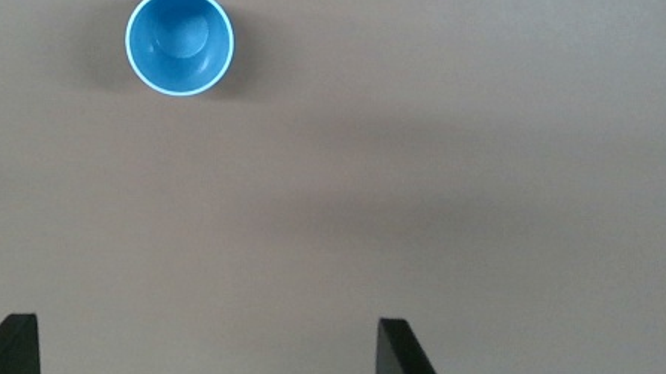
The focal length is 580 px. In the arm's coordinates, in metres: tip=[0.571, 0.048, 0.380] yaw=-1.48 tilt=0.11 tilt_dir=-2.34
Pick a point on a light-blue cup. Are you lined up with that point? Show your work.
Light-blue cup: pixel (179, 35)
Where the gripper would land: (206, 103)
Offset right in the picture ≈ -0.022 m
Offset up in the picture ≈ 0.064 m
Picture right, in the arm's axes = (cos(yaw), sin(yaw)) = (cos(-1.48), sin(-1.48)) = (0.091, -0.996)
Picture up, in the arm's axes = (-sin(yaw), cos(yaw)) = (0.996, 0.091)
Move = offset right × picture right + offset up × picture up = -0.022 × (0.091, -0.996) + 0.064 × (0.996, 0.091) = (0.062, 0.028) m
New position = tip + move = (0.571, 0.048) + (0.062, 0.028) = (0.633, 0.076) m
Distance to move = √(0.062² + 0.028²) = 0.068 m
Lined up (within 0.02 m)? 0.068 ≥ 0.02, so no
